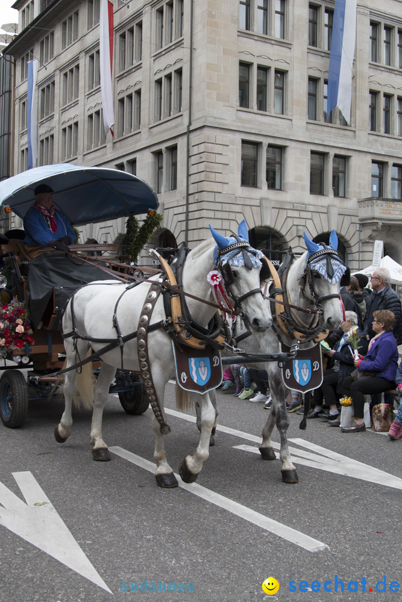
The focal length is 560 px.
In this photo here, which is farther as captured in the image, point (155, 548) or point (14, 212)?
point (14, 212)

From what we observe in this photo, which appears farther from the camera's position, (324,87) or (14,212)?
(324,87)

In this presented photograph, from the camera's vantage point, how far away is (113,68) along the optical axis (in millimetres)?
29391

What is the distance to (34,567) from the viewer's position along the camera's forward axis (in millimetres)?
3273

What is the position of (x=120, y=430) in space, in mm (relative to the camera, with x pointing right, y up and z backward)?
(-946, -1533, -6625)

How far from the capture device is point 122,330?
5.04 m

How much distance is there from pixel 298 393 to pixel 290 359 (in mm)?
3484

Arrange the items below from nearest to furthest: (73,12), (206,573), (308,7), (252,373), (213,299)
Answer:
(206,573)
(213,299)
(252,373)
(308,7)
(73,12)

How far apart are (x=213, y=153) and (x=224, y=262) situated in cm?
1949

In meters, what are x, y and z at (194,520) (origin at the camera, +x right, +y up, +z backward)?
(-0.04, -1.56, -3.97)

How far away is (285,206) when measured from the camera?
24438 millimetres

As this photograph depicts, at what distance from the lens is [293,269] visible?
545 centimetres

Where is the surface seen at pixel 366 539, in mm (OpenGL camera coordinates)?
(1087, -1570, -3695)

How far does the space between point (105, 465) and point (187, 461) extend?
123 cm

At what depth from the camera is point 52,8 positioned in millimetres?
34750

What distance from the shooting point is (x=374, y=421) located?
6961mm

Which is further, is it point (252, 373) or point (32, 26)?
point (32, 26)

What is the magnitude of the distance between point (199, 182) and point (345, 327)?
53.9 ft

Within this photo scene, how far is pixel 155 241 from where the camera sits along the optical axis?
26656 millimetres

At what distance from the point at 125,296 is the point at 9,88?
45.7 meters

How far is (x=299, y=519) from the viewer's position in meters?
4.01

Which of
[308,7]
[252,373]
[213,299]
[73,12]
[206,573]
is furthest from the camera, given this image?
[73,12]

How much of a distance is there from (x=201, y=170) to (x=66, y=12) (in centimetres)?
1915
